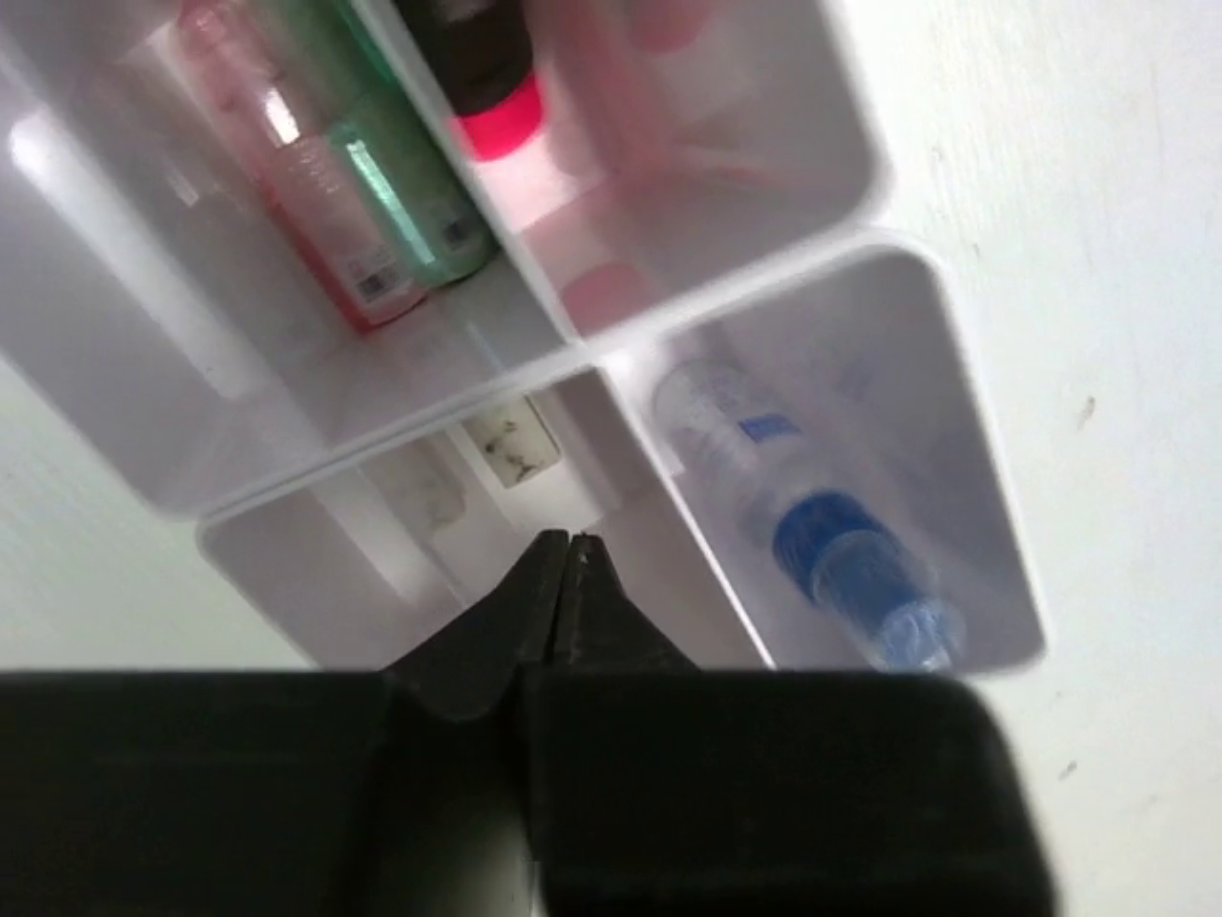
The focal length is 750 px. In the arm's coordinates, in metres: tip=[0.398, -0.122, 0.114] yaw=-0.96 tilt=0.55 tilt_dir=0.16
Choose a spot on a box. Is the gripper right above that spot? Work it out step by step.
Box: at (573, 342)
Spot straight below the gripper: (507, 411)
Gap right in the image ~ -0.001 m
Gap up in the image ~ 0.045 m
Image right, in the arm's axes = (cos(yaw), sin(yaw)) = (cos(-0.96), sin(-0.96)) = (0.574, -0.819)
Image up, in the arm's axes = (-sin(yaw), cos(yaw)) = (0.819, 0.574)
Move = gap right * image right + gap up * image up = -0.001 * (0.574, -0.819) + 0.045 * (0.819, 0.574) = (0.036, 0.027) m
Target = tip + move = (0.398, -0.122) + (0.036, 0.027) = (0.434, -0.095) m
Distance to move = sqrt(0.036**2 + 0.027**2) = 0.045 m
Lined up (within 0.02 m)? 0.045 >= 0.02, so no
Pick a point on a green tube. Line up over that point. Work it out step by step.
Green tube: at (390, 191)
Spot straight below the gripper: (507, 411)
Gap right in the image ~ -0.029 m
Gap up in the image ~ 0.064 m
Image right, in the arm's axes = (cos(yaw), sin(yaw)) = (cos(-0.96), sin(-0.96)) = (0.574, -0.819)
Image up, in the arm's axes = (-sin(yaw), cos(yaw)) = (0.819, 0.574)
Move = gap right * image right + gap up * image up = -0.029 * (0.574, -0.819) + 0.064 * (0.819, 0.574) = (0.036, 0.060) m
Target = tip + move = (0.398, -0.122) + (0.036, 0.060) = (0.434, -0.062) m
Distance to move = sqrt(0.036**2 + 0.060**2) = 0.070 m
Lined up to begin with (within 0.02 m)? 0.070 >= 0.02, so no
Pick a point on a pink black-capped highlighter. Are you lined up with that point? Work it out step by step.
Pink black-capped highlighter: at (491, 96)
Spot straight below the gripper: (507, 411)
Gap right in the image ~ -0.005 m
Gap up in the image ~ 0.085 m
Image right, in the arm's axes = (cos(yaw), sin(yaw)) = (cos(-0.96), sin(-0.96)) = (0.574, -0.819)
Image up, in the arm's axes = (-sin(yaw), cos(yaw)) = (0.819, 0.574)
Move = gap right * image right + gap up * image up = -0.005 * (0.574, -0.819) + 0.085 * (0.819, 0.574) = (0.067, 0.053) m
Target = tip + move = (0.398, -0.122) + (0.067, 0.053) = (0.465, -0.069) m
Distance to move = sqrt(0.067**2 + 0.053**2) = 0.085 m
Lined up (within 0.02 m)? 0.085 >= 0.02, so no
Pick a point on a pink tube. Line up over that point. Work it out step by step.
Pink tube: at (287, 163)
Spot straight below the gripper: (507, 411)
Gap right in the image ~ -0.053 m
Gap up in the image ~ 0.071 m
Image right, in the arm's axes = (cos(yaw), sin(yaw)) = (cos(-0.96), sin(-0.96)) = (0.574, -0.819)
Image up, in the arm's axes = (-sin(yaw), cos(yaw)) = (0.819, 0.574)
Move = gap right * image right + gap up * image up = -0.053 * (0.574, -0.819) + 0.071 * (0.819, 0.574) = (0.028, 0.084) m
Target = tip + move = (0.398, -0.122) + (0.028, 0.084) = (0.426, -0.038) m
Distance to move = sqrt(0.028**2 + 0.084**2) = 0.089 m
Lined up to begin with (within 0.02 m)? 0.089 >= 0.02, so no
